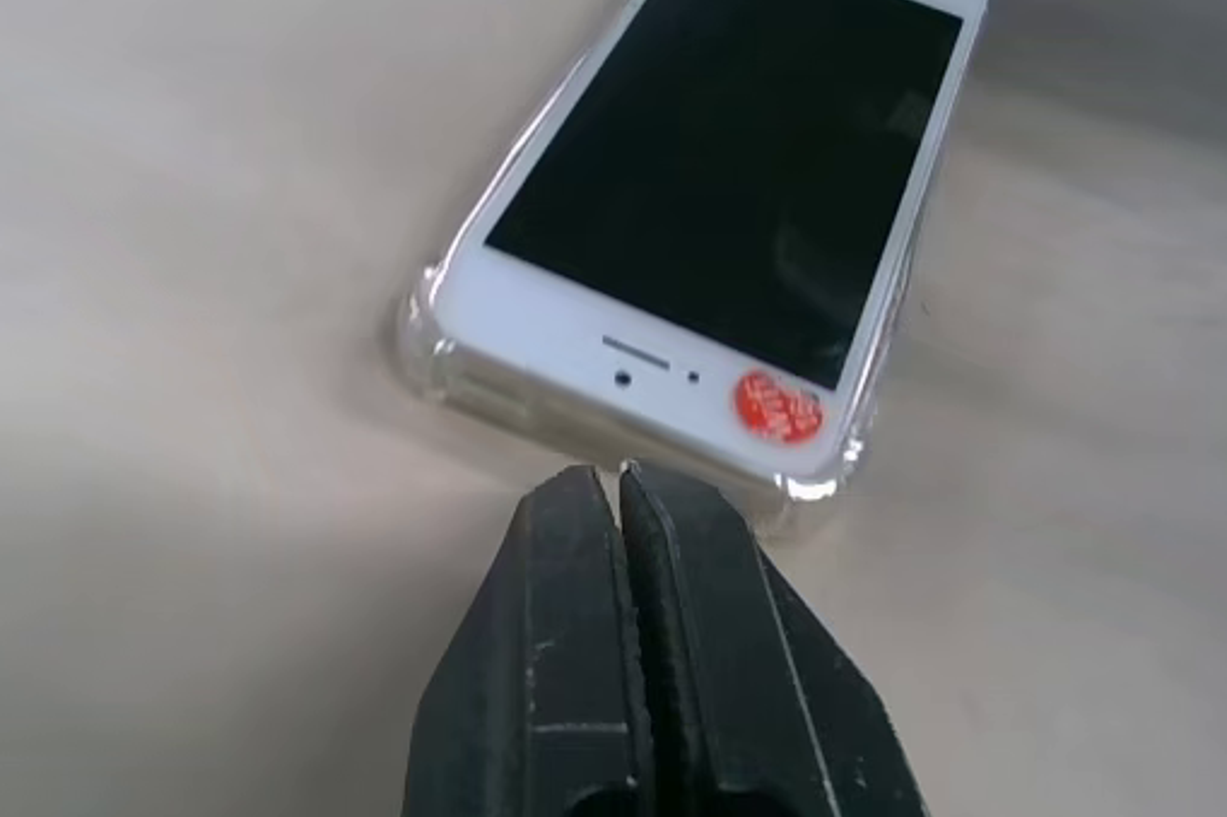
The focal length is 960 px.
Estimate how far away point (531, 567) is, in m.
0.07
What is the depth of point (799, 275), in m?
0.13
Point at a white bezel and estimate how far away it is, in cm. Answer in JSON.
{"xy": [502, 307], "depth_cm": 12.1}
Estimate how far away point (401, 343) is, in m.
0.12
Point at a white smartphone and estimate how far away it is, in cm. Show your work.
Location: (683, 254)
Edges: (549, 100), (910, 242)
Apparent span = √((910 - 549)² + (242 - 100)²) = 388 px
Real span ≈ 5.6 cm
Distance from the camera = focal length · real span / apparent span = 960 · 5.6 / 388 = 13.9 cm
